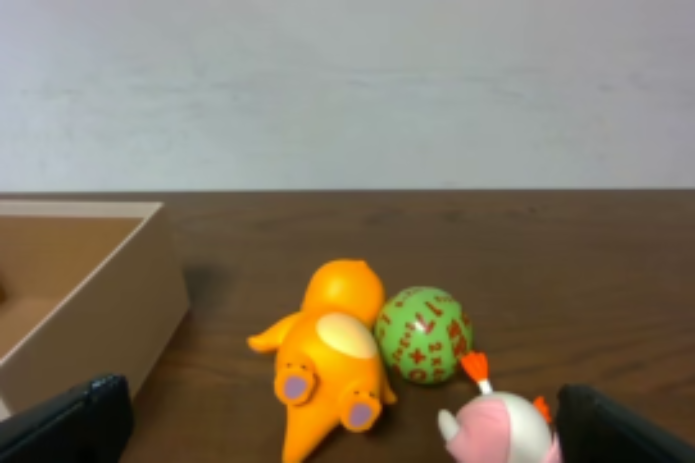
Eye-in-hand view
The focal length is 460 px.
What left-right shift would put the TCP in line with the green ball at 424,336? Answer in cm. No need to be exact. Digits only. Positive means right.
5

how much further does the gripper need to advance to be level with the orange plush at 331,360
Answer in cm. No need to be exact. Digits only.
13

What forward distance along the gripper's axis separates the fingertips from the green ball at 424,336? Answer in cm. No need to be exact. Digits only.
16

